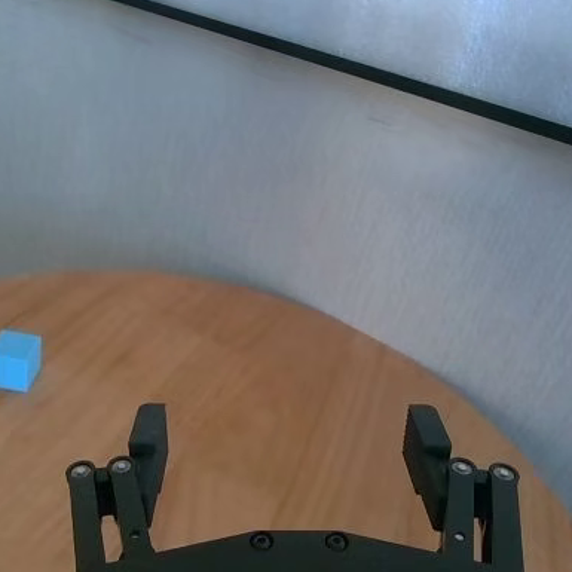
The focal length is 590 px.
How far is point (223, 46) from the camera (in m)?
0.592
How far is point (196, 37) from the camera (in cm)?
60.7
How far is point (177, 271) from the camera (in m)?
0.728
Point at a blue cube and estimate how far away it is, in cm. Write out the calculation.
Location: (12, 366)
Opposite edges: (8, 390), (18, 331)
Apparent size = sqrt((18 - 8)^2 + (390 - 331)^2) = 60 px
Real size: about 4.3 cm
Distance from the camera = focal length * real size / apparent size = 590 * 4.3 / 60 = 42.3 cm
